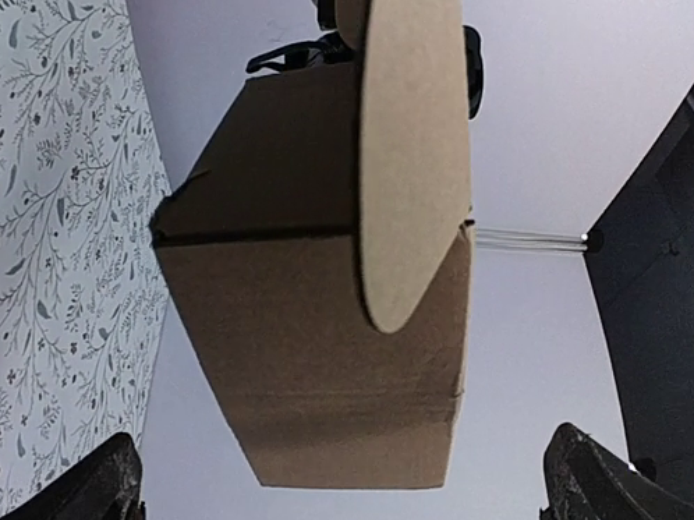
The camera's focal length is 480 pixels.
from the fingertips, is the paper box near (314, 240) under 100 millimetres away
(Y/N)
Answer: Y
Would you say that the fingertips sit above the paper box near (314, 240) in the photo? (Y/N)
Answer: N
